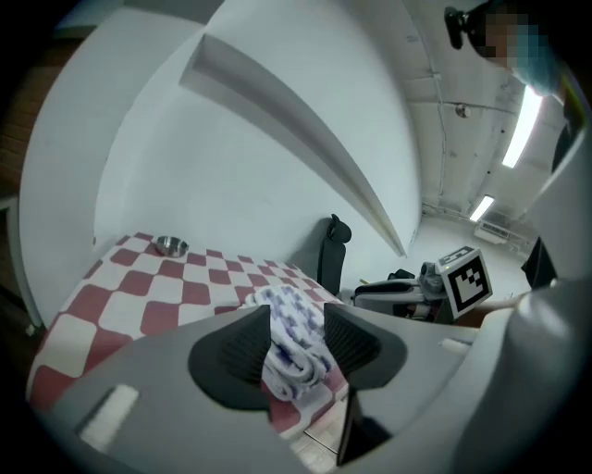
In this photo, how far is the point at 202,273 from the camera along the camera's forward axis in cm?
35.7

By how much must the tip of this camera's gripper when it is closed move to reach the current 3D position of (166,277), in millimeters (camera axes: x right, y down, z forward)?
(-317, 43, 150)

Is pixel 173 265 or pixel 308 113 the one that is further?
pixel 308 113

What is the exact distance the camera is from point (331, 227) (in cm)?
101.9

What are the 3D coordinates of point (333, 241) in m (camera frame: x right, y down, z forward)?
(0.271, 0.026, 0.943)

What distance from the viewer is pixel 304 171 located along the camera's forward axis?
2.473ft

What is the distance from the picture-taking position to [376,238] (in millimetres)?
1743

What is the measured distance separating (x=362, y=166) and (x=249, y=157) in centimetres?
69.6

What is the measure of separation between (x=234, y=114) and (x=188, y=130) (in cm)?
20.3

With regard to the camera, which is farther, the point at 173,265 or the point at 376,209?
the point at 376,209

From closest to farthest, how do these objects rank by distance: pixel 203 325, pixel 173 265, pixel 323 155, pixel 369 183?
1. pixel 203 325
2. pixel 173 265
3. pixel 323 155
4. pixel 369 183

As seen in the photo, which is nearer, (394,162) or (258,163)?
(258,163)

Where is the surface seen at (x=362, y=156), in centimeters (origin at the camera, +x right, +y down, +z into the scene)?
(43.8, -51.9, 77.5)

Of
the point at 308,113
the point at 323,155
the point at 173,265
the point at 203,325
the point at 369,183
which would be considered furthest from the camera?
the point at 369,183

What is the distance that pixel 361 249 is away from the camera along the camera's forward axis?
1.532 m

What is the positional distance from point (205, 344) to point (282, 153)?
759 millimetres

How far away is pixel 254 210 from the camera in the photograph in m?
0.658

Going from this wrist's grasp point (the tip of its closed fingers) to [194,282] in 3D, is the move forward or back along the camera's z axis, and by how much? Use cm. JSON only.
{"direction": "forward", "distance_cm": 19.5}

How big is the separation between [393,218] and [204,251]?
6.287ft

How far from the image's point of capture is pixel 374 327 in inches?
2.57

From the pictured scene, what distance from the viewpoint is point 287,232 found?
0.820 m

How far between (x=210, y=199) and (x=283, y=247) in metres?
0.478

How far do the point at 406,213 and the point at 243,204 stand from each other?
2488 millimetres

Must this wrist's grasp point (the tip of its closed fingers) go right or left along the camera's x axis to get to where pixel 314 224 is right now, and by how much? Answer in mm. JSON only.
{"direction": "right", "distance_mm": 126}

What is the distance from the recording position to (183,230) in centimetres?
48.8

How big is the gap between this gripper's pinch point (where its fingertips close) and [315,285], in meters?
0.581

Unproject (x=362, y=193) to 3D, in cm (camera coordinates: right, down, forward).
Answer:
(60.2, -39.4, 113.6)
